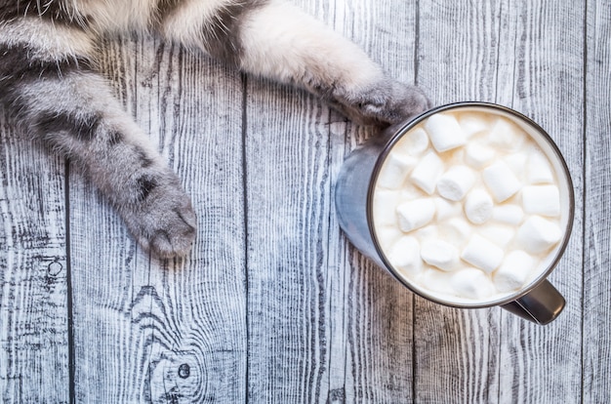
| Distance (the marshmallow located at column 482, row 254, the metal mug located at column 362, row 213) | 5.4 cm |
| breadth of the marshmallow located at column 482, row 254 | 1.2 cm |
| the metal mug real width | 8.9 cm |
